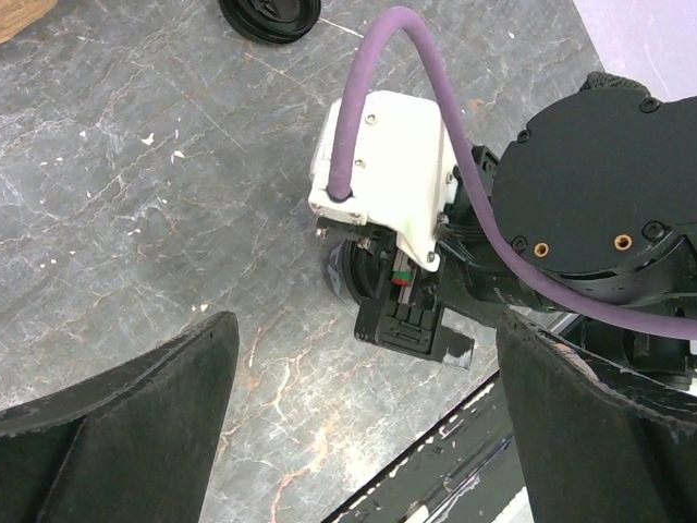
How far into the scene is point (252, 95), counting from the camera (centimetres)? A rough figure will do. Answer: 43 centimetres.
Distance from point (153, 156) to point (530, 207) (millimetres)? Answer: 335 millimetres.
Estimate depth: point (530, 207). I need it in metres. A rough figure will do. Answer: 0.14 metres.
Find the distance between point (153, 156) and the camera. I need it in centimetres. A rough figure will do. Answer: 39 centimetres.
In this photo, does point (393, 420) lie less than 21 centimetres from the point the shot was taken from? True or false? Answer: False.
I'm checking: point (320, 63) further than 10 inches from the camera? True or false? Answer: True.
